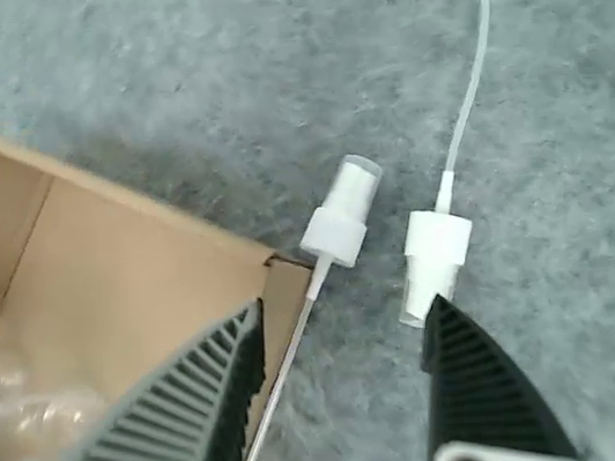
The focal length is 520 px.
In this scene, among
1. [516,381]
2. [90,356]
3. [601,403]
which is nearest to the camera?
[516,381]

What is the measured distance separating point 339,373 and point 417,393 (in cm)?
3.6

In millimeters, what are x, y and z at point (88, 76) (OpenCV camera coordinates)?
(-130, -91, 312)

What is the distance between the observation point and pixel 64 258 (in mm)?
295

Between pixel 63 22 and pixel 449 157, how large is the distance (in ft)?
0.822

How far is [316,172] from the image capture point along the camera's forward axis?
0.842 feet

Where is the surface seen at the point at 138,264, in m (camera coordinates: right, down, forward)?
(-0.091, 0.018, 0.281)

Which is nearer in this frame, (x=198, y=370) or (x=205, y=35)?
(x=198, y=370)

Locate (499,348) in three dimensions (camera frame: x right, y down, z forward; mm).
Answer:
(39, 24, 104)

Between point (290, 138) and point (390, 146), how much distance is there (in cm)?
5.2

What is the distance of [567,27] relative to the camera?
227mm

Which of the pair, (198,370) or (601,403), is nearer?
(198,370)

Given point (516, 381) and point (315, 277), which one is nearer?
point (516, 381)

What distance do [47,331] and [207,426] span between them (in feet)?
0.805

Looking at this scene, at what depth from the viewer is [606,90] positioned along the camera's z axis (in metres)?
0.219

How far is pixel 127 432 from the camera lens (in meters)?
0.085

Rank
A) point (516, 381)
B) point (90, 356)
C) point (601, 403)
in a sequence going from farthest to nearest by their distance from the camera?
point (90, 356) → point (601, 403) → point (516, 381)

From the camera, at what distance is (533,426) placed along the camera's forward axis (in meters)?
0.084

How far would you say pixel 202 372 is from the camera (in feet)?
0.331

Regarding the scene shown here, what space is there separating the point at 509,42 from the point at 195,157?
163mm

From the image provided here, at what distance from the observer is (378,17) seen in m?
0.258

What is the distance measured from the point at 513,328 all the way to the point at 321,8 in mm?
181

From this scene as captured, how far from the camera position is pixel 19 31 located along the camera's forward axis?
1.092ft
